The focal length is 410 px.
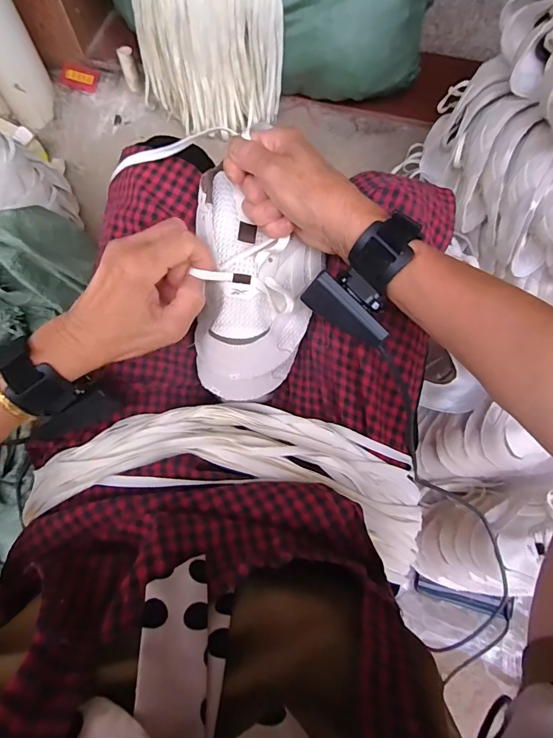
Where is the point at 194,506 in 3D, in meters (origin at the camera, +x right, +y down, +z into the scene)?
(-0.059, 0.100, 0.298)

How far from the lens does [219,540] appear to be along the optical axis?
27.4 centimetres

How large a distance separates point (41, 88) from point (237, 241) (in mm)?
886

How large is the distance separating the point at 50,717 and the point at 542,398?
27.9 centimetres

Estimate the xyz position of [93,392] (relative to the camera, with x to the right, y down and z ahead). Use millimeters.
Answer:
(-152, 19, 341)

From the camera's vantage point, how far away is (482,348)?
24.7 centimetres

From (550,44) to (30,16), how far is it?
97.1 centimetres

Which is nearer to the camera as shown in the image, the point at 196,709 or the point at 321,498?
the point at 196,709

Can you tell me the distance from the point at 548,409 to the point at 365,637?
159 mm

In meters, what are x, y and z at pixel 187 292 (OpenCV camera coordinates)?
(-0.069, -0.059, 0.318)

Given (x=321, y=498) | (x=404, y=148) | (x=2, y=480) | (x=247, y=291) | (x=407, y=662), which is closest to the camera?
(x=407, y=662)

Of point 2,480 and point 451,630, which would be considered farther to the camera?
point 451,630

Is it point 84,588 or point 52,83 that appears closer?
point 84,588

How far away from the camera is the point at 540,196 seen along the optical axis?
59.0 centimetres

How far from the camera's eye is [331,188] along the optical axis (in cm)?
28.4

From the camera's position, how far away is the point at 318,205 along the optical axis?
0.283 metres

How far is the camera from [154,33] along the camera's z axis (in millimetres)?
732

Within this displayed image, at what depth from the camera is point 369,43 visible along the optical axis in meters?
0.728

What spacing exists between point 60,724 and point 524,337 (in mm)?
289

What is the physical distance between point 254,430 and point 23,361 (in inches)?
7.47

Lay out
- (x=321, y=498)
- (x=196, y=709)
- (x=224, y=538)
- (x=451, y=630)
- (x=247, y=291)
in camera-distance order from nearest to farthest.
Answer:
(x=196, y=709)
(x=224, y=538)
(x=321, y=498)
(x=247, y=291)
(x=451, y=630)

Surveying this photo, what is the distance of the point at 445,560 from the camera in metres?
0.641

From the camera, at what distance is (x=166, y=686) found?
0.620 feet
